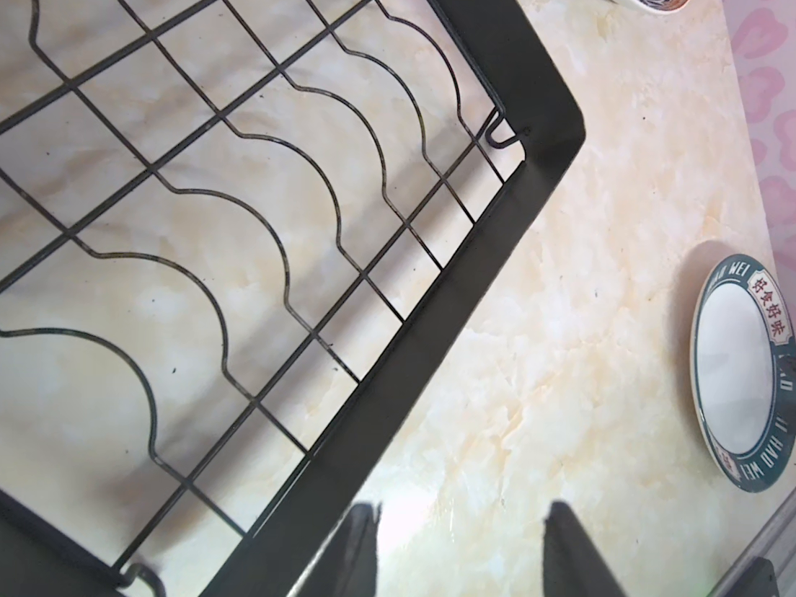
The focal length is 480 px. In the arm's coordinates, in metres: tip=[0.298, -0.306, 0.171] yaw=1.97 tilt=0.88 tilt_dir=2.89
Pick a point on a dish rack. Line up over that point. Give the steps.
Dish rack: at (324, 94)
Spot straight below the gripper: (259, 431)
Gap right in the image ≈ 0.015 m
Gap up in the image ≈ 0.149 m
Image right, in the arm's axes = (cos(yaw), sin(yaw)) = (cos(1.97), sin(1.97)) = (-0.389, 0.921)
Image up, in the arm's axes = (-sin(yaw), cos(yaw)) = (-0.921, -0.389)
Move = gap right × image right + gap up × image up = 0.015 × (-0.389, 0.921) + 0.149 × (-0.921, -0.389) = (-0.143, -0.044) m
New position = tip + move = (0.298, -0.306) + (-0.143, -0.044) = (0.155, -0.350) m
Distance to move = √((-0.143)² + (-0.044)²) = 0.150 m
Lined up to begin with (within 0.02 m)? 0.150 ≥ 0.02, so no
